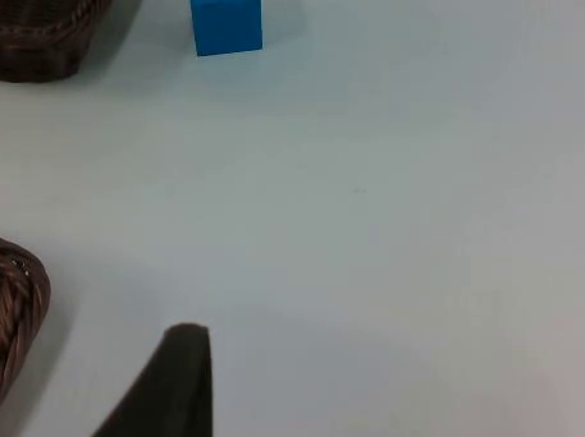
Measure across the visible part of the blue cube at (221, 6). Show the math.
Actual size ~ 4.9 cm
Edges: (191, 10), (259, 2)
Size in the image = sqrt((259 - 191)**2 + (10 - 2)**2) = 68 px
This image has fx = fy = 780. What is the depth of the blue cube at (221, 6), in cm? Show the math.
Depth = focal length * actual size / size in the image = 780 * 4.9 / 68 = 56.2 cm
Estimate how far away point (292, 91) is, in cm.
55.4
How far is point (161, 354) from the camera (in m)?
0.104
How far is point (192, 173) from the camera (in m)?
0.508
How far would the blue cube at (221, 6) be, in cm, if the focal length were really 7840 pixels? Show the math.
Depth = focal length * actual size / size in the image = 7840 * 4.9 / 68 = 564.9 cm
